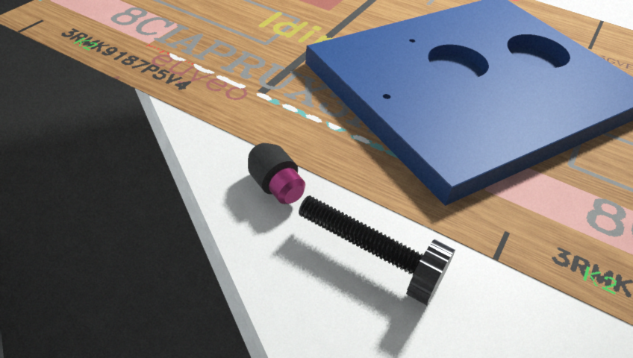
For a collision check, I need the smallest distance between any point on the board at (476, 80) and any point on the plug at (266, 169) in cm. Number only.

6.4

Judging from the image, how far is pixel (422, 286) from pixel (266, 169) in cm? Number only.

9.9

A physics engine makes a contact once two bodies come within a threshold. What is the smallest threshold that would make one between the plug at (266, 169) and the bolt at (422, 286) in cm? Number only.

0.9

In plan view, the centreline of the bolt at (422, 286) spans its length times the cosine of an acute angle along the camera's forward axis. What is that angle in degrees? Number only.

62

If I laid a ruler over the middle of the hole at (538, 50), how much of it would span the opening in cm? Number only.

4.5

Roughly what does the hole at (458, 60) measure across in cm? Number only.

4.2

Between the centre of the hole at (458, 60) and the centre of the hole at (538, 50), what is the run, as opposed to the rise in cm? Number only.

6.6

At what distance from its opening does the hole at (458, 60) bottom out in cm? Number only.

0.9

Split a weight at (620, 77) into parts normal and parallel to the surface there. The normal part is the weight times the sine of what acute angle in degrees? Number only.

90

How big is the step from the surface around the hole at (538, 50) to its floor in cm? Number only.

1.2

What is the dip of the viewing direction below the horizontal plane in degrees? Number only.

45

